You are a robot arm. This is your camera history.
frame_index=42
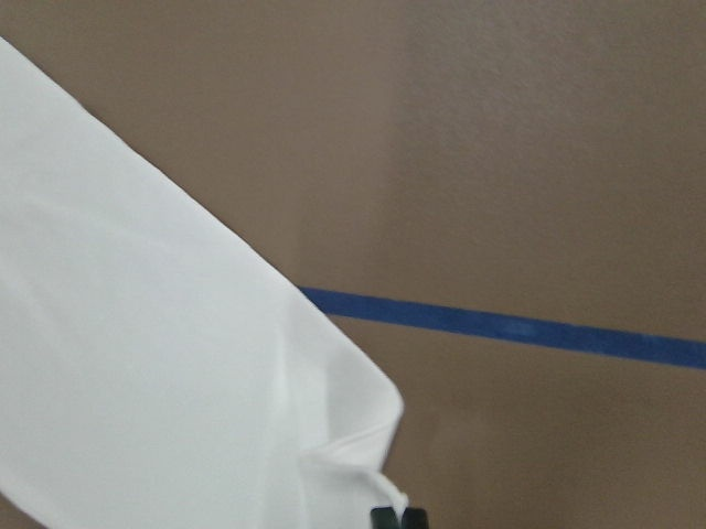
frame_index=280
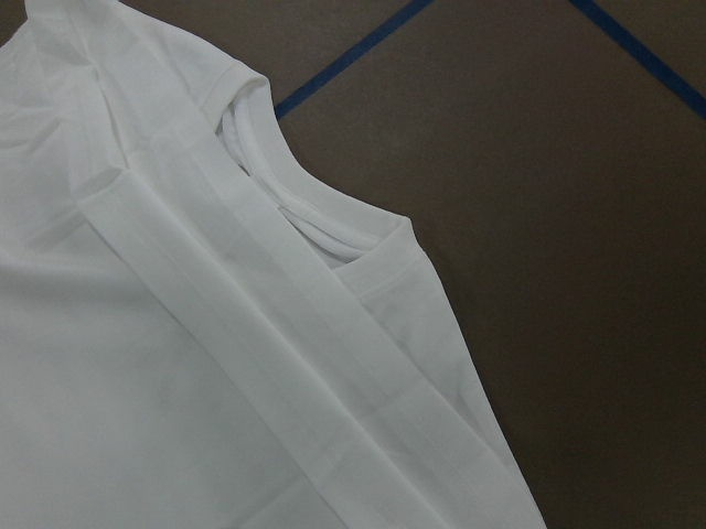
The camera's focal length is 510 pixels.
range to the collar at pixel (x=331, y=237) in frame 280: 30.1 centimeters.
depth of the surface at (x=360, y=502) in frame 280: 26.3 centimeters.
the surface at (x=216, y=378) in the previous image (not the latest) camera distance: 24.0 centimeters.
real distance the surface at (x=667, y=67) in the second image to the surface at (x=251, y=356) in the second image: 29.0 centimeters.
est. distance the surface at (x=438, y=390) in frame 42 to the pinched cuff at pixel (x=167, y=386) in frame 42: 12.9 centimeters.
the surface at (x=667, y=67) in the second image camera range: 29.1 centimeters.
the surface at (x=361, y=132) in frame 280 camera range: 31.8 centimeters.
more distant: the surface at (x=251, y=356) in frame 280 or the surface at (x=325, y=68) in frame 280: The surface at (x=325, y=68) in frame 280.
